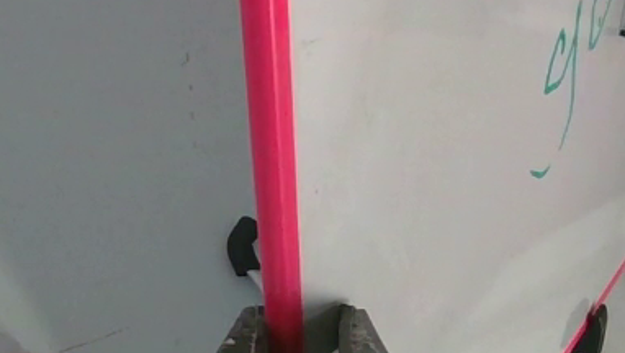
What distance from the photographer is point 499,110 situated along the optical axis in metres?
0.187

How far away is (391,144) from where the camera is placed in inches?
5.68

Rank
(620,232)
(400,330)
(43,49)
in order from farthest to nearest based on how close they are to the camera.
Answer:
(620,232) > (43,49) > (400,330)

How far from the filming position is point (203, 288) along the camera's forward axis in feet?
0.933

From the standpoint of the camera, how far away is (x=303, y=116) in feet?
0.381

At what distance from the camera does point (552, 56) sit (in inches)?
8.21

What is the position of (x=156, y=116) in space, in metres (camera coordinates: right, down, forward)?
(-0.068, -0.025, 0.311)

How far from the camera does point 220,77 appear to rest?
343 millimetres

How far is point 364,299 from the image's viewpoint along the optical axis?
15.0 centimetres

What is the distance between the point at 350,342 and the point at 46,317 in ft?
0.530

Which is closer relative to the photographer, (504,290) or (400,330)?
(400,330)

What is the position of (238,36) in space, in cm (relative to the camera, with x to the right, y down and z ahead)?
(-3.8, -7.0, 36.4)

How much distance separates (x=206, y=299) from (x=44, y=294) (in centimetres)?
6.4

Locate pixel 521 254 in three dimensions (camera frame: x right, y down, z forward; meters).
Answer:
(0.071, 0.027, 0.237)

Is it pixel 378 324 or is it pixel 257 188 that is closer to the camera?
pixel 257 188

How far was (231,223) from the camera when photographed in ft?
1.010

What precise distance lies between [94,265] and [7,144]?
55 mm

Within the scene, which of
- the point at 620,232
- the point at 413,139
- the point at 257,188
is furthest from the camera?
the point at 620,232

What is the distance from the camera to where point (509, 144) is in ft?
0.651

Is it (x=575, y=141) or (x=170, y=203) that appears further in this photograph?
(x=170, y=203)

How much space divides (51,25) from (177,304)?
0.424ft

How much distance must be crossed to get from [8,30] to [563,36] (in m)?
0.211

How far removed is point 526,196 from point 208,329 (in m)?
0.133
